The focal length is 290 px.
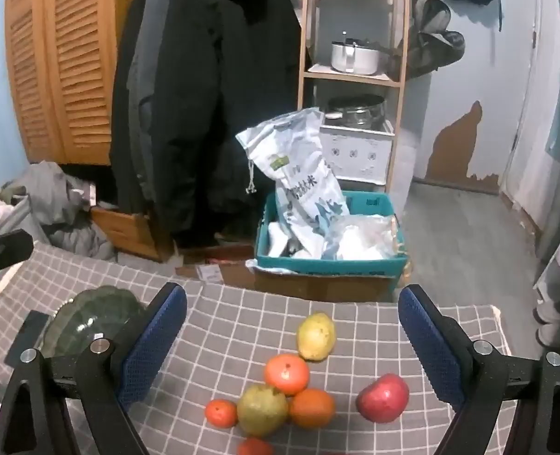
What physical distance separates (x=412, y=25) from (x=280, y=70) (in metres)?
0.424

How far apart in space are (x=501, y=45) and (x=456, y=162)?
801 mm

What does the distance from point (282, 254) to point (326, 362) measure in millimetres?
319

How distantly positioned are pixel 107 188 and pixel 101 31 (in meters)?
0.690

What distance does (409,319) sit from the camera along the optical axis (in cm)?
9.3

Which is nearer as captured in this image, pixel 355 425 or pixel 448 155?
pixel 355 425

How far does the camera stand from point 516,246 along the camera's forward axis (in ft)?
3.644

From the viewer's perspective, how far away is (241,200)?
0.752m

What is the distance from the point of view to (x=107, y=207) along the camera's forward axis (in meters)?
1.033

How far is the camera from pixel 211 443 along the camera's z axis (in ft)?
0.998

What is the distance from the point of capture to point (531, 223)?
120.2 centimetres

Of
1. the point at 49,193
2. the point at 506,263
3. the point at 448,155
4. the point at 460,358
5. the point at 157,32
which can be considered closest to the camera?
the point at 460,358

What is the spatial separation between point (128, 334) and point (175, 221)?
694 mm

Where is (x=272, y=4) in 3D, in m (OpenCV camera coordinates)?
(-0.034, -0.690, 0.691)

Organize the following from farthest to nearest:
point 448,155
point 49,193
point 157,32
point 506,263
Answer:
point 448,155 → point 506,263 → point 49,193 → point 157,32

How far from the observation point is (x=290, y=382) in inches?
13.91

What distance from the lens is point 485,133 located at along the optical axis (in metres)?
1.316

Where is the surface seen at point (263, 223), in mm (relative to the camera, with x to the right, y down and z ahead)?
(-40, -11, 707)

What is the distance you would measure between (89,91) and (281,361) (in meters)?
0.917

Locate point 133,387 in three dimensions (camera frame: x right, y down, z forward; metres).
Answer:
(-0.044, 0.048, 0.068)

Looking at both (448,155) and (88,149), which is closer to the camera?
(88,149)

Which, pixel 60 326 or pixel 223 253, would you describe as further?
pixel 223 253

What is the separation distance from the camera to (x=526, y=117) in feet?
3.731
